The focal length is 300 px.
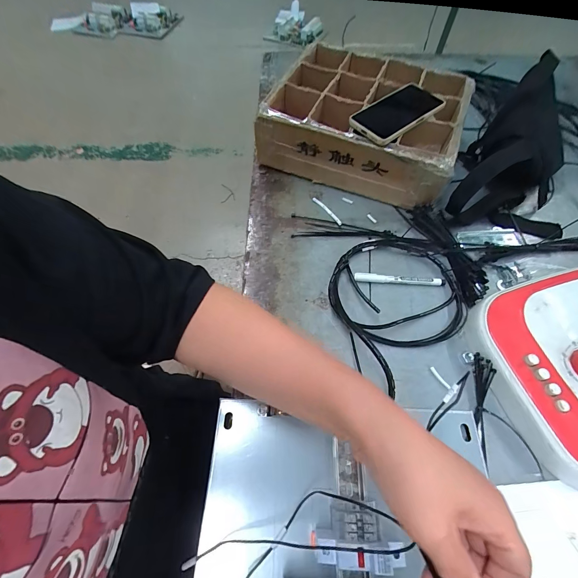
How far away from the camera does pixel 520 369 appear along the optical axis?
0.362m

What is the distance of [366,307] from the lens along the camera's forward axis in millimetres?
446

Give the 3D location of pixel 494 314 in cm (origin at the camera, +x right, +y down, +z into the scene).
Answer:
(27.2, 3.3, 39.3)

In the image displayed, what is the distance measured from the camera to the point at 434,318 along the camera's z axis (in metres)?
0.436

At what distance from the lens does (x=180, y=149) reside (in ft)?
4.838

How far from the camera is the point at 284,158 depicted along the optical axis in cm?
54.9

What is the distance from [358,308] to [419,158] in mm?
258

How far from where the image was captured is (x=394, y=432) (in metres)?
0.195

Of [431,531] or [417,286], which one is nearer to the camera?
[431,531]

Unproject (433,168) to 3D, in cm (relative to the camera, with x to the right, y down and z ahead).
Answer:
(22.1, -18.5, 45.4)

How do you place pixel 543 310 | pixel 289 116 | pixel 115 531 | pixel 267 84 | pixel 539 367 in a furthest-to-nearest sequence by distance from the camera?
1. pixel 267 84
2. pixel 289 116
3. pixel 543 310
4. pixel 539 367
5. pixel 115 531

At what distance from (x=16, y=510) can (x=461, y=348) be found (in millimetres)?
455

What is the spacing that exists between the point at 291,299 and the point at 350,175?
10.13 inches

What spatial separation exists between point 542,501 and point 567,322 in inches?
8.42

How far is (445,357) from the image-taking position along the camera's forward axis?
407mm

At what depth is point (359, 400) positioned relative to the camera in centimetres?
20.7

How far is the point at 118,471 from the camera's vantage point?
213 mm

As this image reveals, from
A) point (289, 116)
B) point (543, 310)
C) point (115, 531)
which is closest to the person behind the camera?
point (115, 531)

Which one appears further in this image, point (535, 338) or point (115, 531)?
point (535, 338)

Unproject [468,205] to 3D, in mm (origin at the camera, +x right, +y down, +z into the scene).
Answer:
(325, -151, 538)

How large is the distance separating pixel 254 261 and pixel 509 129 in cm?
49.3

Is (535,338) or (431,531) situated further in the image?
(535,338)

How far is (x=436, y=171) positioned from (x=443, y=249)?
0.398 ft
